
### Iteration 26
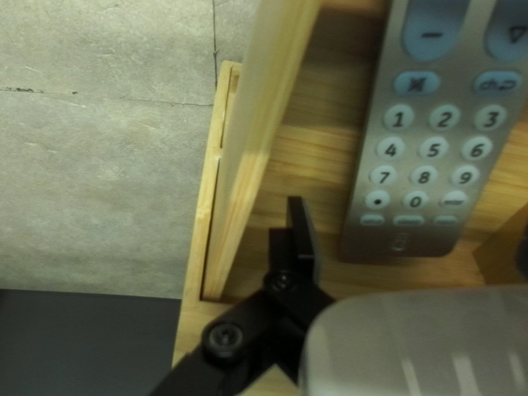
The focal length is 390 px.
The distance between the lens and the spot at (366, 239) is 0.175m.
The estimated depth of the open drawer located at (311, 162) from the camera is 0.174m.
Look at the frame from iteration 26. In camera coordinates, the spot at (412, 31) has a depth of 0.116m.
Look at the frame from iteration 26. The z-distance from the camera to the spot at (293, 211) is 0.135m.

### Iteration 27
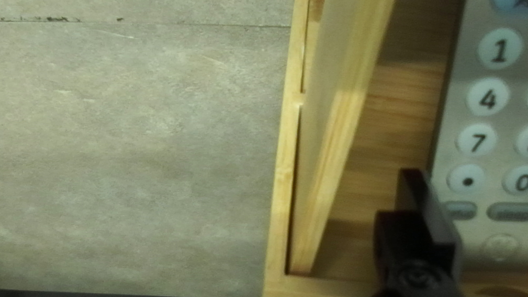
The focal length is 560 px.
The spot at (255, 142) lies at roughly 0.352m from the camera.
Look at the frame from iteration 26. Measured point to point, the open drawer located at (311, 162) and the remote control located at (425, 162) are 0.048m apart.

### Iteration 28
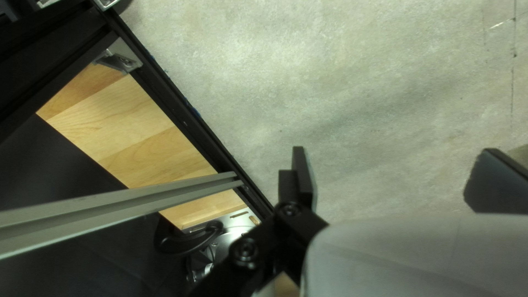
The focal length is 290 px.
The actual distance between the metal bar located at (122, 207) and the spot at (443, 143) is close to 0.351m.
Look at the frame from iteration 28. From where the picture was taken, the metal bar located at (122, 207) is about 0.188m away.
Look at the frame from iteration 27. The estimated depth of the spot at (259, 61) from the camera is 0.304m.
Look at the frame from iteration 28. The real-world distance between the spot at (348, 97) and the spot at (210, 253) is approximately 0.338m.
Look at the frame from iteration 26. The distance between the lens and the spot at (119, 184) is 0.328m.
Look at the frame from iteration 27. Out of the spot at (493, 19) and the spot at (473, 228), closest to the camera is the spot at (493, 19).
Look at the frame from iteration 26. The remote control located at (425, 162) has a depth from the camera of 0.145m.
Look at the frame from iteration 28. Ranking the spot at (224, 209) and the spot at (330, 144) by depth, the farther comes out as the spot at (224, 209).
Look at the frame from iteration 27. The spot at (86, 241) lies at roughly 0.463m from the camera.
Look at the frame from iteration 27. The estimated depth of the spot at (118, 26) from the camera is 0.296m.
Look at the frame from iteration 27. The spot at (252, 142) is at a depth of 0.352m.
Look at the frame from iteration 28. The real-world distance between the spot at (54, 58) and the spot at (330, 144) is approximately 0.275m.
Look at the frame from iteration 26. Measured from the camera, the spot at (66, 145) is 0.295m away.
